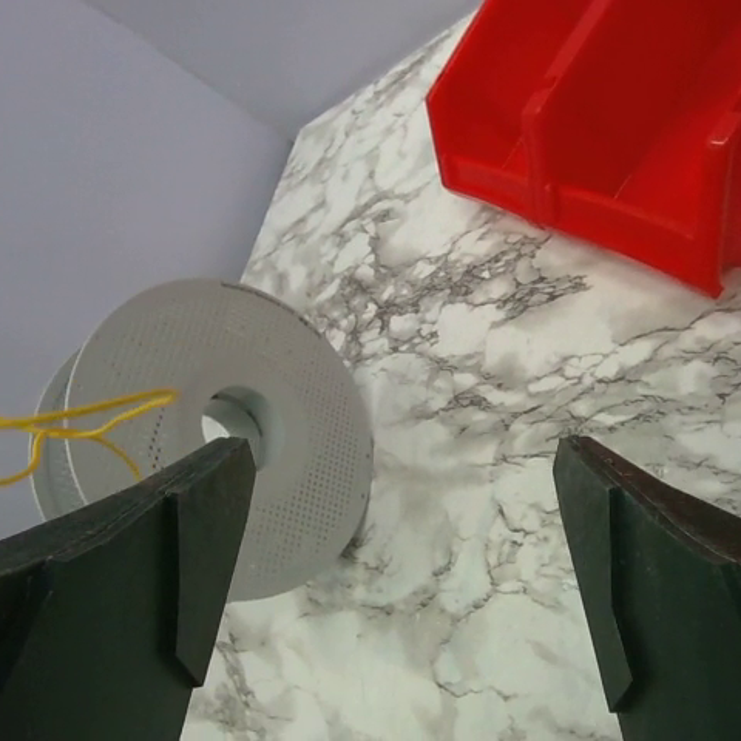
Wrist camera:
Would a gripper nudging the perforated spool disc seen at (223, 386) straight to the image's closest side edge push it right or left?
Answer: left
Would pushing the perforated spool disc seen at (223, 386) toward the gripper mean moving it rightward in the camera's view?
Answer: yes
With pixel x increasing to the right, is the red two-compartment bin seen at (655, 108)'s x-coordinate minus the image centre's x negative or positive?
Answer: positive
